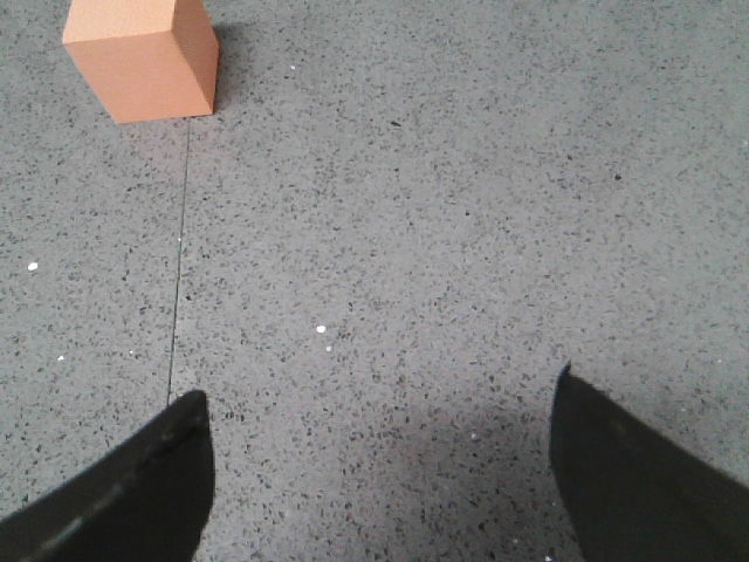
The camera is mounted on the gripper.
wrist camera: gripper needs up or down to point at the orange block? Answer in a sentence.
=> For the jaws to point directly at the orange block, the camera frame direction is up.
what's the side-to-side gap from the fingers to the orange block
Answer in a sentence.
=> To be in line with the orange block, the fingertips should slide 12.5 cm to the left.
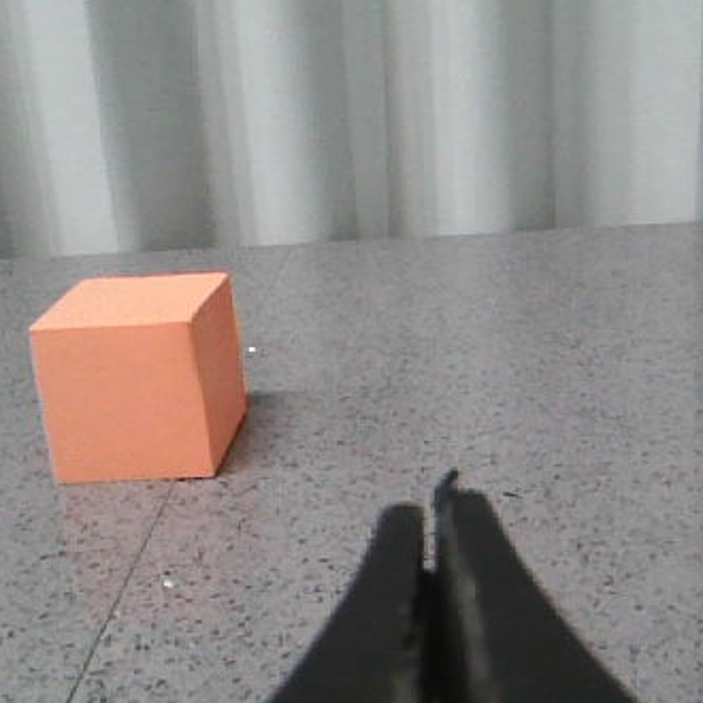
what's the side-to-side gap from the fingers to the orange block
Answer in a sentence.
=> To be in line with the orange block, the fingertips should slide 10.8 cm to the left.
